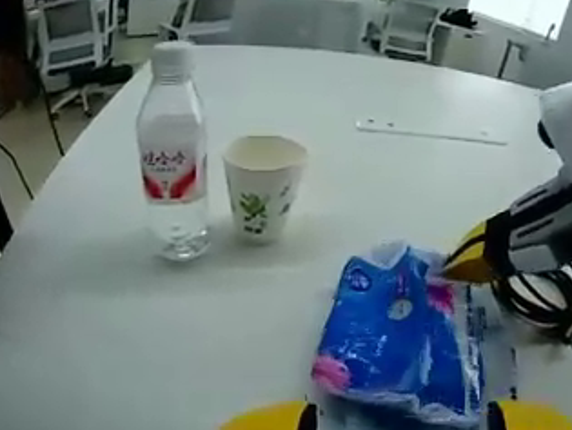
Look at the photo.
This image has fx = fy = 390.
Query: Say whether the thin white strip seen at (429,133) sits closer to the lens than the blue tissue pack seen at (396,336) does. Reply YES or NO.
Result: NO.
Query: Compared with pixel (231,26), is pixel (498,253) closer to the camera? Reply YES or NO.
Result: YES.
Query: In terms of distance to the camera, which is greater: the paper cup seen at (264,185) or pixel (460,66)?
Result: Pixel (460,66).
